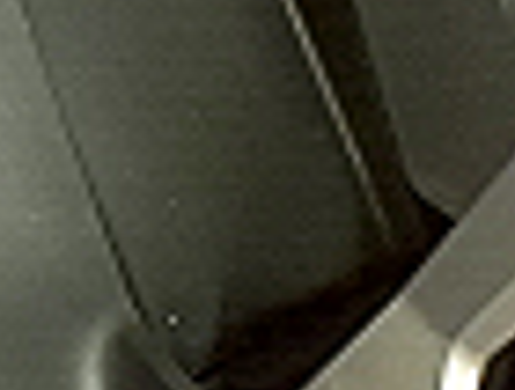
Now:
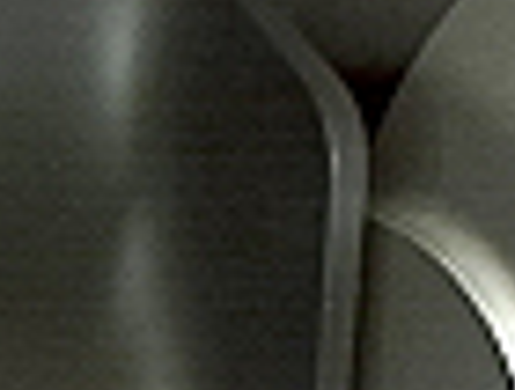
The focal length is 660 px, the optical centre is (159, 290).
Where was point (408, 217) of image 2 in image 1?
out of view
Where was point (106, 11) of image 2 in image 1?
[79, 378]
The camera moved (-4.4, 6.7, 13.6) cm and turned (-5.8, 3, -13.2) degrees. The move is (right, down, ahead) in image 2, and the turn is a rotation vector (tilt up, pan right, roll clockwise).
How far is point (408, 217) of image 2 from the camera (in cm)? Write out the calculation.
Match in image 1: out of view, so can't triangulate
Estimated depth: about 15.0 cm
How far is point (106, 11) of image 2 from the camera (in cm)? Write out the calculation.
Match in image 1: (79, 378)
Lens distortion: small
With the camera's turn undone = (79, 378) rotated by (5.8, -3, 13.2) degrees = (34, 287)
Disparity in y = 287 - 11 = 276 px
Pixels from centre = 287 - 290 = -3 px
Depth = (focal length * move down - pixels from centre * move ahead) / disparity = (660 * 6.7 - (-3) * 13.6) / 276 = (4422 - (-40.8)) / 276 = 4462.8 / 276 = 16.2 cm
